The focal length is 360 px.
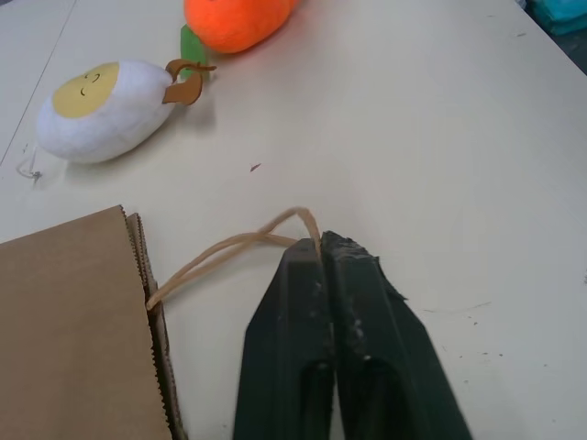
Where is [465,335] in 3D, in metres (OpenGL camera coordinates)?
(0.059, -0.039, -0.124)

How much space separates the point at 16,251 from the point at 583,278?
0.243 metres

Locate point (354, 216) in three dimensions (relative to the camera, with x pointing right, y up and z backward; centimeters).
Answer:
(2.7, 0.2, -16.1)

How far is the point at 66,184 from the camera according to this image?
24.7 cm

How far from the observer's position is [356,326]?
0.206 ft

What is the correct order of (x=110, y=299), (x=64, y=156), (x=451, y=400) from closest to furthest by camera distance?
(x=451, y=400)
(x=110, y=299)
(x=64, y=156)

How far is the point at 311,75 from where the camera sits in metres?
0.225

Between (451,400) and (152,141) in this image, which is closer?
(451,400)

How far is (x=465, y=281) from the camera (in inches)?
5.24

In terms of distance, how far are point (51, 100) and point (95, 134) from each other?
38 mm

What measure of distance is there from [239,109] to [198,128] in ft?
0.096

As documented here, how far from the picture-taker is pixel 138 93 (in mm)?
210

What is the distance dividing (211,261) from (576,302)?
142 mm

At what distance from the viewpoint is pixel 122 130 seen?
0.214 m

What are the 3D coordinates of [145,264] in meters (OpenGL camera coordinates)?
(-0.072, -0.021, -0.175)

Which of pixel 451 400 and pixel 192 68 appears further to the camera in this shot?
pixel 192 68

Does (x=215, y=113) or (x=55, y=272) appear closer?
(x=55, y=272)

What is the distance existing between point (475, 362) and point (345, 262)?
0.247 feet

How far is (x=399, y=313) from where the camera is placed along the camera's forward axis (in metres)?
0.067

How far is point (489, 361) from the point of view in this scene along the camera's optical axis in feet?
0.387

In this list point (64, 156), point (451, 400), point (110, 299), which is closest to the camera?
point (451, 400)

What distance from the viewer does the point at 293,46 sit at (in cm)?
24.4
